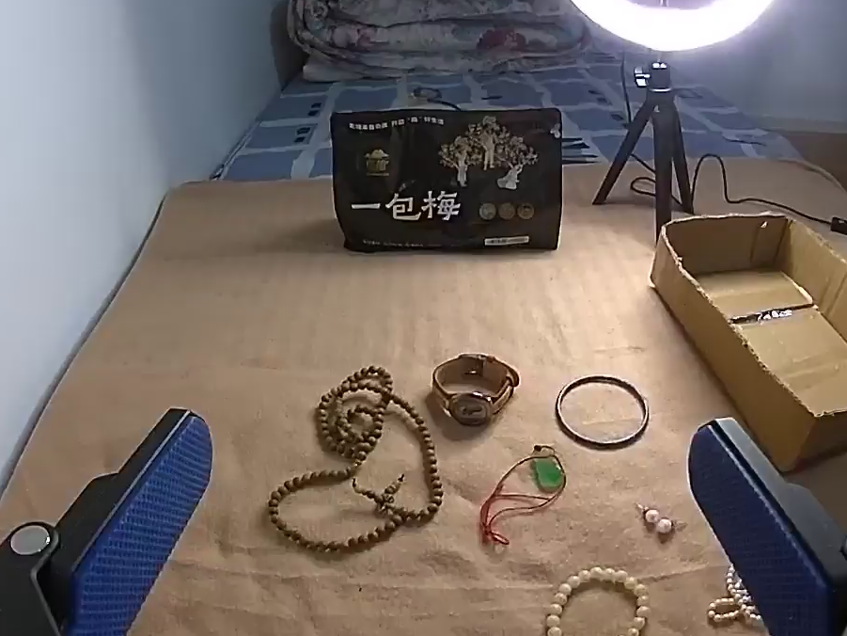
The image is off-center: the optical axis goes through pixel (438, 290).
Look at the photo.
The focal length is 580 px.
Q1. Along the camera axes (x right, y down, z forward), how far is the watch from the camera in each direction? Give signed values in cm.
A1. 2.3, 10.5, 43.9

